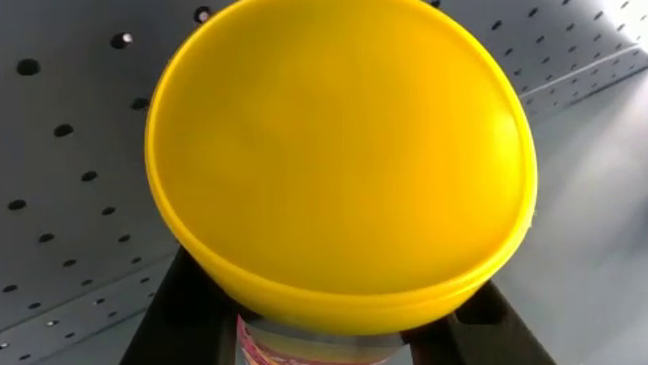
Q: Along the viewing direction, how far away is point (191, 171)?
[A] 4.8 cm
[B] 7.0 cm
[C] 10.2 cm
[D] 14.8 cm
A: B
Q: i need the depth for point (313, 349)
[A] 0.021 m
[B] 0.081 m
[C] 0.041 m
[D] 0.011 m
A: B
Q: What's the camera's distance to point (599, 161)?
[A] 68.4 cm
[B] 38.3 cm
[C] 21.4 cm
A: B
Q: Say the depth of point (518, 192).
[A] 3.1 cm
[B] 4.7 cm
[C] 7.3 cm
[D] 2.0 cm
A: C
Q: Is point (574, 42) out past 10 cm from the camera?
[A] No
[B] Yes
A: B
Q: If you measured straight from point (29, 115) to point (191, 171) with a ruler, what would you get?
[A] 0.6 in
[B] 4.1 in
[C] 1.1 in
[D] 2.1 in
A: B
